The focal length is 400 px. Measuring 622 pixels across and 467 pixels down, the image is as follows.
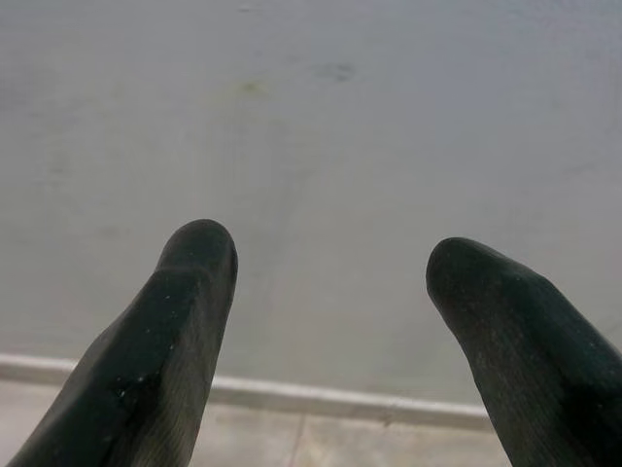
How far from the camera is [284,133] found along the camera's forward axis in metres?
0.36

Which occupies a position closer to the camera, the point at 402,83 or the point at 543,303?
the point at 543,303

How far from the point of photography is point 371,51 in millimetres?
311

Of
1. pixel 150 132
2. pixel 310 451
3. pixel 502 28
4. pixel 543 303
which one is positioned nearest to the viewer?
pixel 543 303

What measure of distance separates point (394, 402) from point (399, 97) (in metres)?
0.62

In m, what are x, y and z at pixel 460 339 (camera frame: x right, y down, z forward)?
(0.033, 0.024, 0.090)

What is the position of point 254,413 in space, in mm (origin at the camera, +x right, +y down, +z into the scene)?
(-119, 355, 773)

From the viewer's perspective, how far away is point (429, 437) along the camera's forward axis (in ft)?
2.63

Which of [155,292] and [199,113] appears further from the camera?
[199,113]

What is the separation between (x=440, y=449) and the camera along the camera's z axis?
78.9 cm

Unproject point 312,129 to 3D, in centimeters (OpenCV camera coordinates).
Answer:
(-0.2, -9.3, 35.8)

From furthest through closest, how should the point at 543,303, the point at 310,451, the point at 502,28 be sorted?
the point at 310,451, the point at 502,28, the point at 543,303

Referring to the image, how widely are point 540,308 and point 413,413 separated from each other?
808 mm

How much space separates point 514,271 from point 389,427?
2.716ft

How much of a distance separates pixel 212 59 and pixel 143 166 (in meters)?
0.14

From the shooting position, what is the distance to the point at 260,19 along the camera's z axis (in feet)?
0.97

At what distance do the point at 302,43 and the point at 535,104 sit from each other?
0.20m

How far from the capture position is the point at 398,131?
0.36 m

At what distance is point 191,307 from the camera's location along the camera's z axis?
0.214ft

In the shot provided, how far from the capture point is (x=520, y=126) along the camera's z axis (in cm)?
35.1

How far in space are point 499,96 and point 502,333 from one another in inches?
12.52

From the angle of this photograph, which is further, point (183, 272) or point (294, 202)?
point (294, 202)

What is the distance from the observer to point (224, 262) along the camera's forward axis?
0.09 meters
